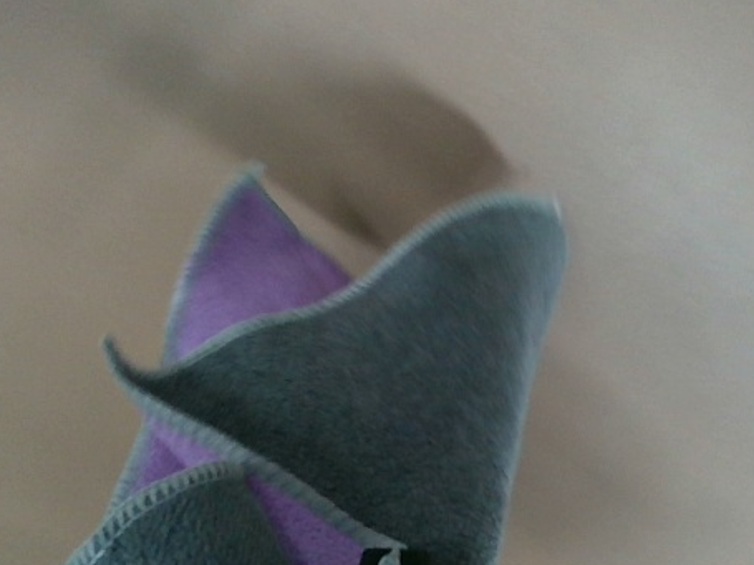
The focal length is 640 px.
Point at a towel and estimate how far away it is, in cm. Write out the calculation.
Pixel: (332, 418)
Edge pixels: (115, 374), (514, 465)
Size in the image = sqrt((514 - 115)**2 + (465 - 374)**2) = 409 px
Actual size ~ 12.8 cm
Distance = focal length * actual size / size in the image = 640 * 12.8 / 409 = 20.0 cm
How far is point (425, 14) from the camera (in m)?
0.294
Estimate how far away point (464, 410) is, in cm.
20.4
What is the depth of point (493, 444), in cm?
20.1
